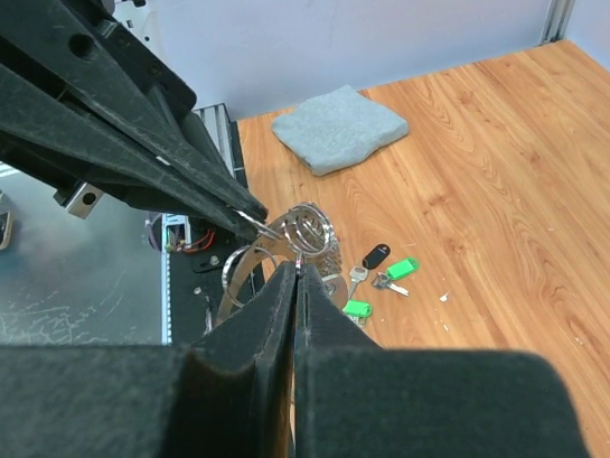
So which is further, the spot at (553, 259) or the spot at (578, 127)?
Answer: My answer is the spot at (578, 127).
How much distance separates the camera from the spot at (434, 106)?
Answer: 0.802 m from the camera.
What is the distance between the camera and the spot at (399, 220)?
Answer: Approximately 0.654 m.
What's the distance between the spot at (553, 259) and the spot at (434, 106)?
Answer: Around 0.364 m.
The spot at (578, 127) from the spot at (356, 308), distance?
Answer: roughly 0.506 m
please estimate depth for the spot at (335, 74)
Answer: 0.893 m or so.
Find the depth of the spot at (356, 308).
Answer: Roughly 0.570 m.
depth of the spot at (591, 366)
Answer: About 0.486 m from the camera.
